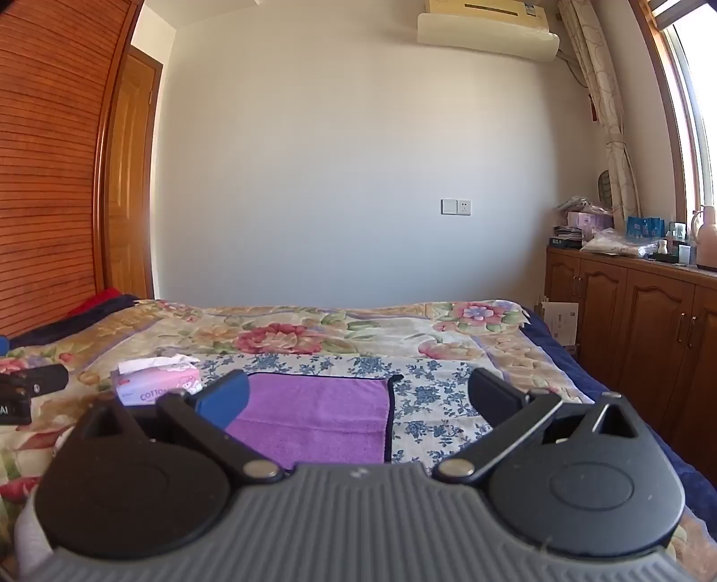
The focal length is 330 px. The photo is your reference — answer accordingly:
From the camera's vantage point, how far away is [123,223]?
1595mm

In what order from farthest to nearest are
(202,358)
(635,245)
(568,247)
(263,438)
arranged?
1. (568,247)
2. (635,245)
3. (202,358)
4. (263,438)

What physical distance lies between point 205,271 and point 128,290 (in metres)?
0.524

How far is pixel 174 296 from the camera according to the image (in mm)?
1991

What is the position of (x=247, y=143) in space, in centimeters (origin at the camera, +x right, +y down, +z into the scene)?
(-67.7, -90.2, 176.7)

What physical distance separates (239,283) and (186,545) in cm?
203.7

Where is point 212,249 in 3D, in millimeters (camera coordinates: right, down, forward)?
(-915, -272, 1909)

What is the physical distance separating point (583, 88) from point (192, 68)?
2.664 meters

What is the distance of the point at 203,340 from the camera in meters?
0.876

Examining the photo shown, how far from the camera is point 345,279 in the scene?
74.51 inches

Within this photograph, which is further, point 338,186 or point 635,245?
point 338,186

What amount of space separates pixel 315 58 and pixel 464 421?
205.9 cm

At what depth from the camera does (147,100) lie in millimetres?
1604

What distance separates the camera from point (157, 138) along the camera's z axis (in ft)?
5.834

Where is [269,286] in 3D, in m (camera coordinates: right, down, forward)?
(-0.536, -0.040, 1.932)

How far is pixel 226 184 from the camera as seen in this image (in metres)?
1.822

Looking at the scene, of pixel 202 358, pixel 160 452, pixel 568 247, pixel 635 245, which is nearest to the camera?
pixel 160 452

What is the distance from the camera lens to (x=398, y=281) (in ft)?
6.149

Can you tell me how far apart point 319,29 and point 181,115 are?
1.057m

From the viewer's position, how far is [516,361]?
0.715 metres

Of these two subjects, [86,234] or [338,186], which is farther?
[338,186]

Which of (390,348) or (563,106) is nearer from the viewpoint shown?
(390,348)

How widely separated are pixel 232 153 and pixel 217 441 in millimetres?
2072
